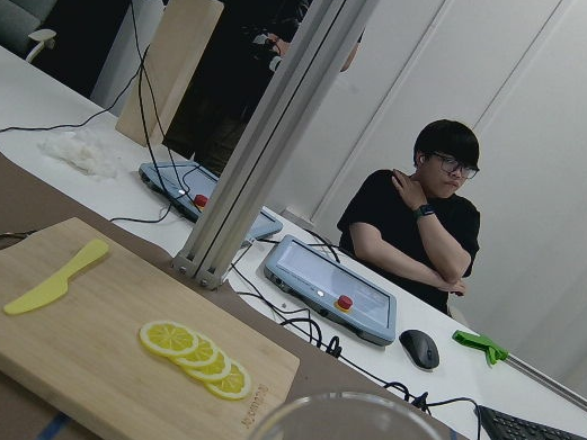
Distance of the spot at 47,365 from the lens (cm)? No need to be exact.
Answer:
Depth: 43 cm.
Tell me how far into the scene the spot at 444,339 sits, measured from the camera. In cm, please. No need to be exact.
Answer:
Approximately 122 cm.
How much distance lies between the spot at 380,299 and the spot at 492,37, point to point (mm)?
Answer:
Just about 1639 mm.
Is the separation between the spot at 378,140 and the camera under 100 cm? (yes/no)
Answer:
No.
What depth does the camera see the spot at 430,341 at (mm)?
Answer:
It's roughly 1080 mm from the lens.
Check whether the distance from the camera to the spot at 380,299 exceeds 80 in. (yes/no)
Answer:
No.
